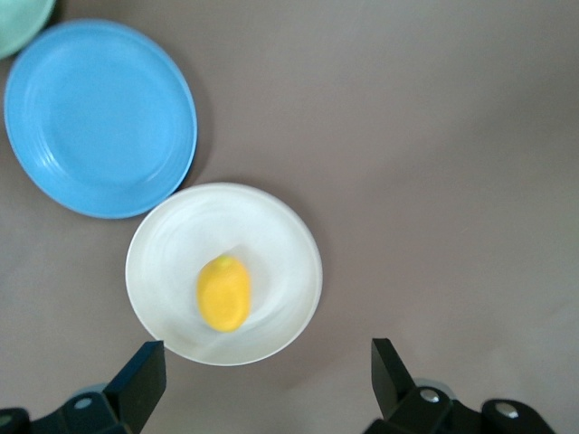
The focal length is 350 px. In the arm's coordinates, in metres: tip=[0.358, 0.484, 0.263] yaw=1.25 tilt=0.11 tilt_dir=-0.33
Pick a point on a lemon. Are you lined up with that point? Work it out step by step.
Lemon: pixel (223, 292)
Spot straight below the gripper: (280, 222)
Offset right in the image ≈ -0.060 m
Offset up in the image ≈ -0.065 m
Image right, in the arm's axes = (cos(yaw), sin(yaw)) = (cos(1.25), sin(1.25)) = (0.315, 0.949)
Image up, in the arm's axes = (-sin(yaw), cos(yaw)) = (-0.949, 0.315)
Move = offset right × image right + offset up × image up = -0.060 × (0.315, 0.949) + (-0.065) × (-0.949, 0.315) = (0.043, -0.077) m
Goal = tip + move = (0.358, 0.484) + (0.043, -0.077) = (0.401, 0.407) m
Length of the move = √(0.043² + (-0.077)²) = 0.088 m
Lined up (within 0.02 m)? 0.088 ≥ 0.02, so no
